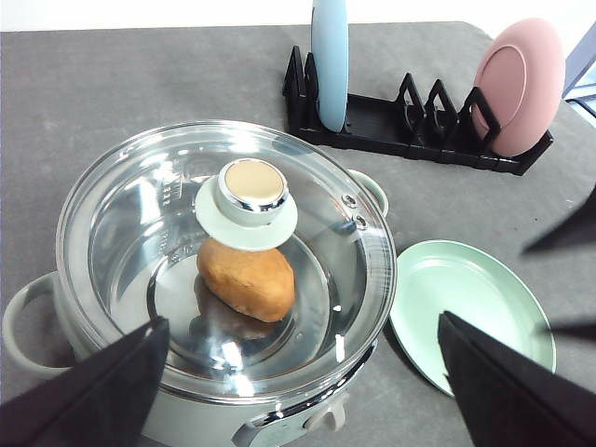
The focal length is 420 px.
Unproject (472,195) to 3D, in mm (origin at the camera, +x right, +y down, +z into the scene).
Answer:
(249, -43, 651)

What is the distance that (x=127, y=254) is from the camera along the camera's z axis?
0.356m

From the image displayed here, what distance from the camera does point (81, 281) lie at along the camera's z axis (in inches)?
10.63

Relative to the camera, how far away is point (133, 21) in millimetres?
682

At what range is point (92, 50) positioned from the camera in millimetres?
622

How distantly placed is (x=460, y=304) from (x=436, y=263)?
0.194ft

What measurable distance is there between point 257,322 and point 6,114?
15.90 inches

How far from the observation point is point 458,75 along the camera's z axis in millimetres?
879

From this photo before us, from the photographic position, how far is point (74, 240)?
0.933 ft

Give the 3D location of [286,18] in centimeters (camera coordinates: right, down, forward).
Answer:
(-4.6, -39.7, 82.4)

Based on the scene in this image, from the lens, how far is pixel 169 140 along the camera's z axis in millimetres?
357

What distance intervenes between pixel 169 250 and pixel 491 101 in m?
0.535

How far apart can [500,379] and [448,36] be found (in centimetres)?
104.9

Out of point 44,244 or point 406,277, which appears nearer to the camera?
point 44,244

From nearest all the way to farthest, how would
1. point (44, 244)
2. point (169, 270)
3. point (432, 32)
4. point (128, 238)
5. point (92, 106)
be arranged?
point (128, 238)
point (169, 270)
point (44, 244)
point (92, 106)
point (432, 32)

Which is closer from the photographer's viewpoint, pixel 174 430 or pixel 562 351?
pixel 174 430

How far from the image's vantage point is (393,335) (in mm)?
464

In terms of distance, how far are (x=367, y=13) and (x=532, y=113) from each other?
1.584 feet

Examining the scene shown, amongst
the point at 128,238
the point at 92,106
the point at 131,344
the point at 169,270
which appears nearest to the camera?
the point at 131,344

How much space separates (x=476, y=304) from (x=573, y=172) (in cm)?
41.8

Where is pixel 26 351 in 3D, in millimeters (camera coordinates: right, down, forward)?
(-239, 109, 358)

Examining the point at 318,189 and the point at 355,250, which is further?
the point at 318,189

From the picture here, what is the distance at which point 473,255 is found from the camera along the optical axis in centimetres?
54.9
